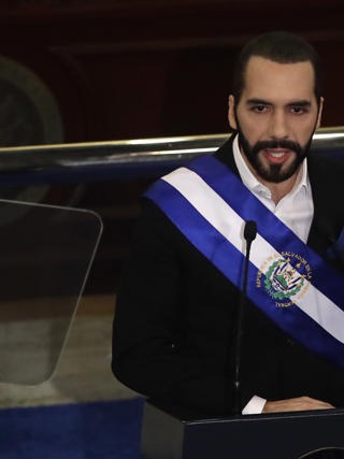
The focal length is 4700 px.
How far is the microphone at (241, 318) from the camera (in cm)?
754.4
